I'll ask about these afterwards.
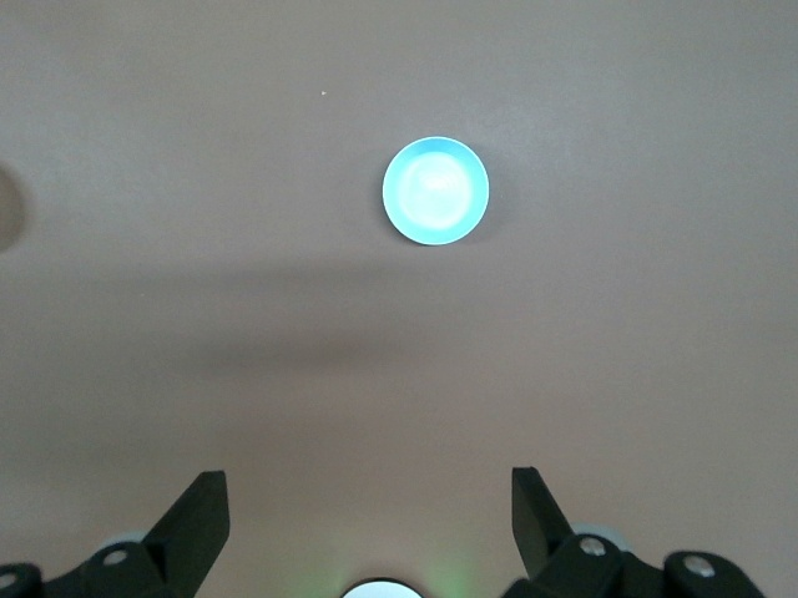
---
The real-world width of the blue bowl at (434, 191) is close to 123 mm.
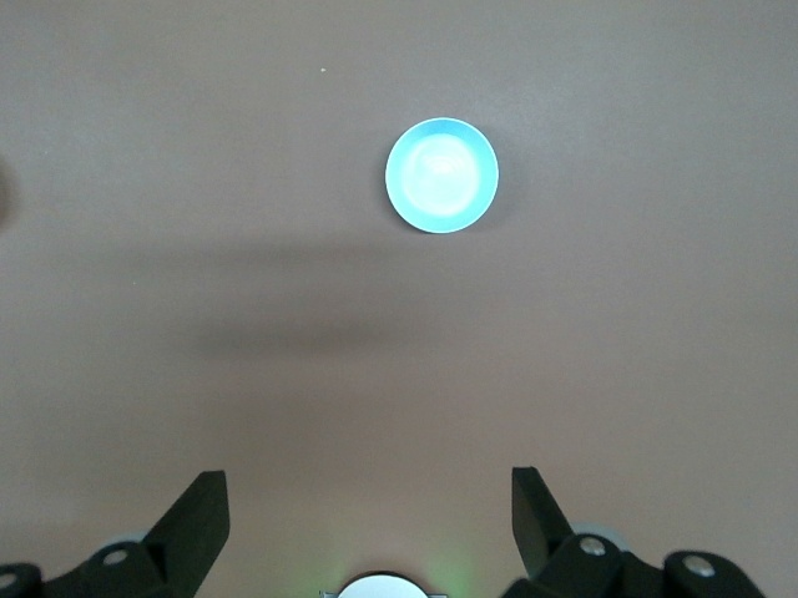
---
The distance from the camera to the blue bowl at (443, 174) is 546 mm.
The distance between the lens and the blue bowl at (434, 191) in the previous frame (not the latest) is 578 mm.
